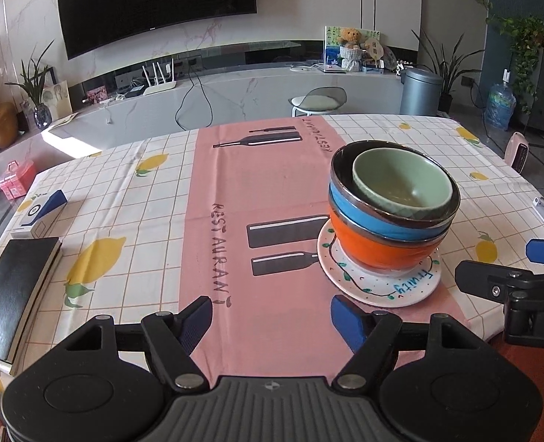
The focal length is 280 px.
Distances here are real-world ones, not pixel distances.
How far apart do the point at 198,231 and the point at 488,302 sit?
36.8 cm

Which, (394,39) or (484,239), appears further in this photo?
(394,39)

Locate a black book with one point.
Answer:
[14,291]

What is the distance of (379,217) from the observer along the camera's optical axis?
0.654ft

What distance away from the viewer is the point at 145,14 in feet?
3.645

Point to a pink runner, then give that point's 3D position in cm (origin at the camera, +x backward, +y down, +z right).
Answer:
(255,195), at (-39.6, -3.7, -2.3)

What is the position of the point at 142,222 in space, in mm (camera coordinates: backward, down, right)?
(-365, 1, -185)

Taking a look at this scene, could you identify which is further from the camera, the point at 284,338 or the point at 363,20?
the point at 363,20

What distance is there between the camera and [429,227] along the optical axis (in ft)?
0.637

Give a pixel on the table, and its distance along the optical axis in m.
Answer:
(129,195), 0.421 m

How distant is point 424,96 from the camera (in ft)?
4.320

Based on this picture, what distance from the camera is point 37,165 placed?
4.518 feet

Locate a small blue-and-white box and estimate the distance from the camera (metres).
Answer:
(40, 217), 0.352 metres

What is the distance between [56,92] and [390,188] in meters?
2.049

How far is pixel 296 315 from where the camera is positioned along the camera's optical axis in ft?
0.831

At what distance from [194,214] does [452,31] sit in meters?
2.306

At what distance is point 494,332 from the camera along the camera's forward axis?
0.212 metres

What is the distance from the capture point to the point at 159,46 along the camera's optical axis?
4.393 ft

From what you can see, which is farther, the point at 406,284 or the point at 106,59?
the point at 106,59

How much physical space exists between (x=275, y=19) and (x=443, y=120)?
1.257 meters

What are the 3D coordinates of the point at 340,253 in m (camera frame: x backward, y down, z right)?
(-0.293, 0.034, 0.074)
